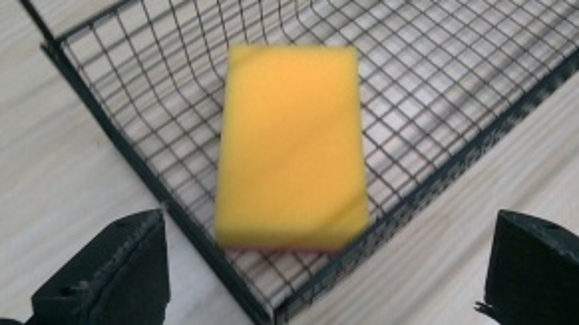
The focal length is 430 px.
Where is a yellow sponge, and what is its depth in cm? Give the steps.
Position in the image: (291, 184)
Edge pixels: (221, 148), (361, 148)
Apparent size = 361 - 221 = 140 px
Real size ≈ 6.7 cm
Depth = focal length · real size / apparent size = 430 · 6.7 / 140 = 20.6 cm
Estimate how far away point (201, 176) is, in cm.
23.6
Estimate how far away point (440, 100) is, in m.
0.26
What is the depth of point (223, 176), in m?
0.20
